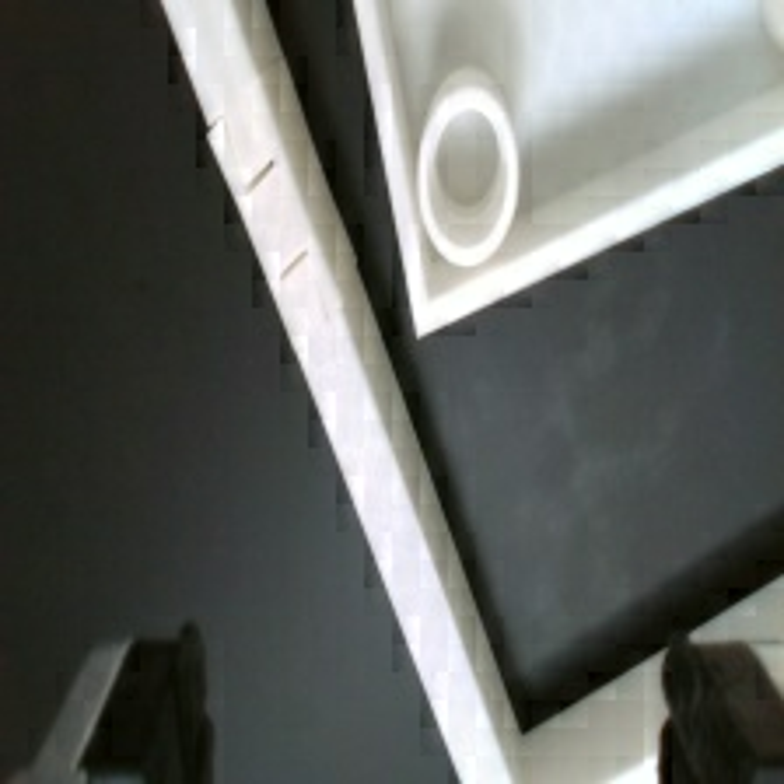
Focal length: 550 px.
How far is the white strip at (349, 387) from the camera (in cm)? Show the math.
Actual span: about 3.2 cm
Opposite edges: (316, 399), (392, 372)
Span in the image = sqrt((392 - 316)^2 + (399 - 372)^2) = 81 px
Distance from the camera = focal length * actual span / span in the image = 550 * 3.2 / 81 = 21.7 cm
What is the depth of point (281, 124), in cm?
18.8
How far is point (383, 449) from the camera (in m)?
0.205
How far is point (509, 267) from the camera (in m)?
0.181
